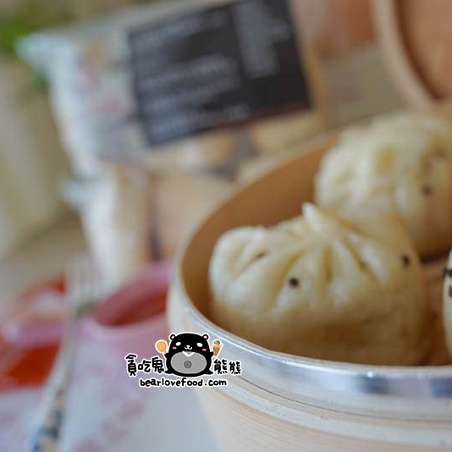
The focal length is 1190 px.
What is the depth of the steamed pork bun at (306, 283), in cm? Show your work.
Opposite edges: (208, 265), (429, 297)
Real size ~ 6.7 cm
Size in the image = sqrt((429 - 208)**2 + (297 - 265)**2) = 223 px
Depth = focal length * real size / size in the image = 1190 * 6.7 / 223 = 35.8 cm
